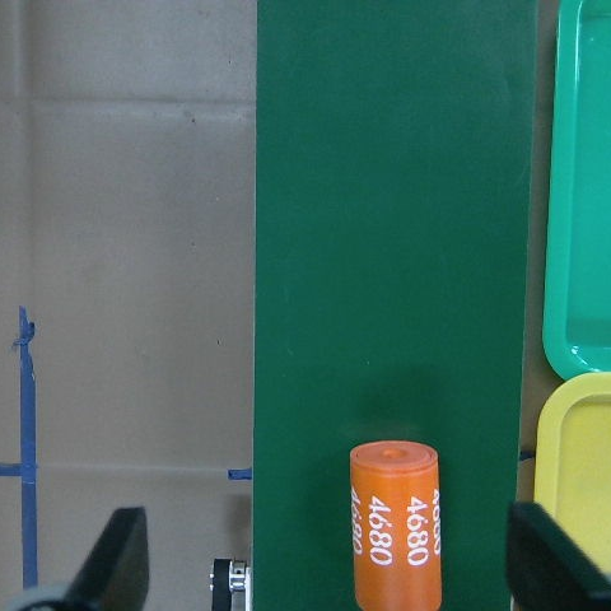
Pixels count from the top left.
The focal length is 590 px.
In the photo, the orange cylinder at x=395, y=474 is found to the right of the gripper.
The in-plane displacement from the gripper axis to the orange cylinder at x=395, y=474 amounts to 4.3 centimeters right and 3.4 centimeters down.
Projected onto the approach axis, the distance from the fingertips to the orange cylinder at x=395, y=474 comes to 12.2 centimeters.
